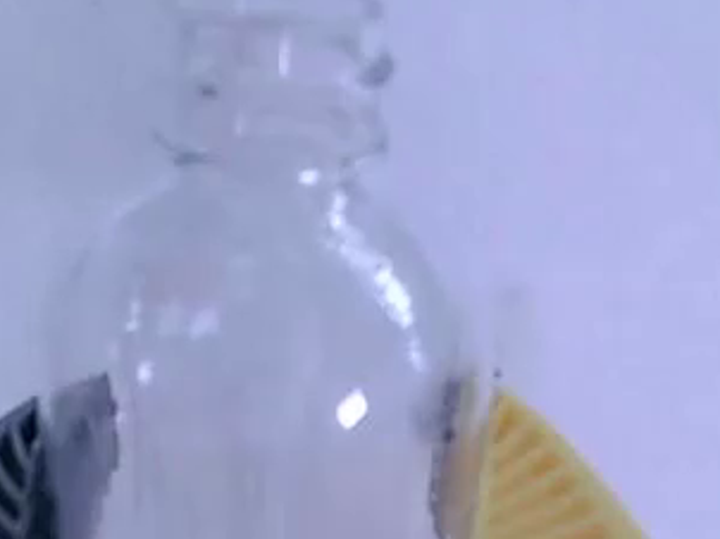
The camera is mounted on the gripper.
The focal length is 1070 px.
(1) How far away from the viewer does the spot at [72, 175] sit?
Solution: 23.1 centimeters
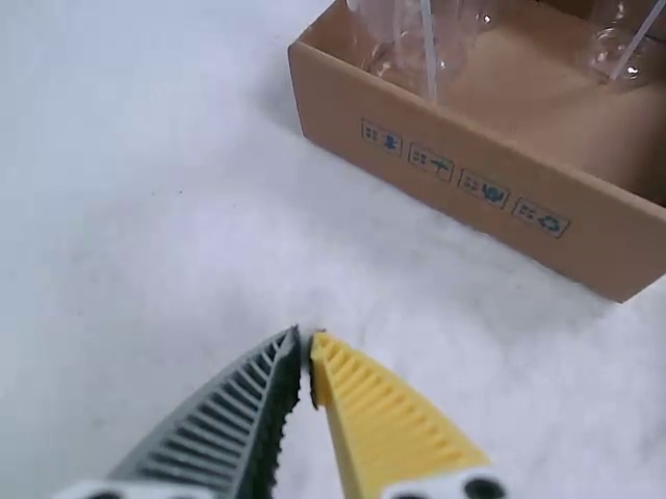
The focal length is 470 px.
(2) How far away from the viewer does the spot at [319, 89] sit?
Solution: 17.6 centimeters
